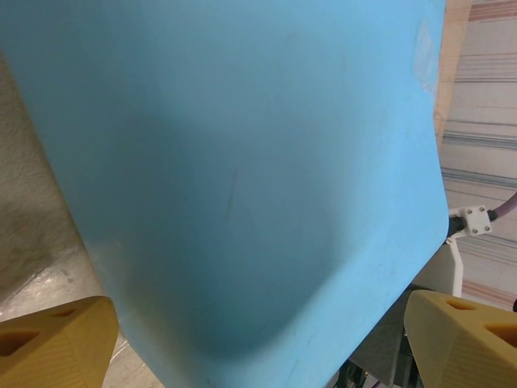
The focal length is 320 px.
The sideways correction needed to align the end effector with the paper @ (243, 161) is 0.3 centimeters left.
From the hand camera's perspective, the paper @ (243, 161) is offset from the gripper centerline by 4.7 centimeters up.
